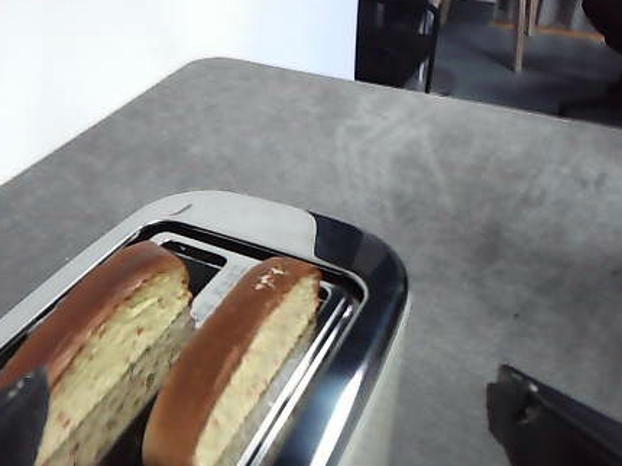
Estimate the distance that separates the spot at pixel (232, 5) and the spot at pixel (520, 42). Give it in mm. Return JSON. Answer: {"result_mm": 2221}
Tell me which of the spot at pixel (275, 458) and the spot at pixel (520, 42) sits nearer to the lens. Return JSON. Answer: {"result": "spot at pixel (275, 458)"}
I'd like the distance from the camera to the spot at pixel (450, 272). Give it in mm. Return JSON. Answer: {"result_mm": 588}
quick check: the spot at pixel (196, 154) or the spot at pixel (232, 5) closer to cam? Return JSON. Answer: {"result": "spot at pixel (196, 154)"}
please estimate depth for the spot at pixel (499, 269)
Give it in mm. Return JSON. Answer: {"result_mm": 591}
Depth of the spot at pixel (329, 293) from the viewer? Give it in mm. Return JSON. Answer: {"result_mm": 294}
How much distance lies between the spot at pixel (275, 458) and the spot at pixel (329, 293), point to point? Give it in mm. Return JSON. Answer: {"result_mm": 88}
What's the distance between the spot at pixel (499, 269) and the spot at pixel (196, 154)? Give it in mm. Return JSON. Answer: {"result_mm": 360}
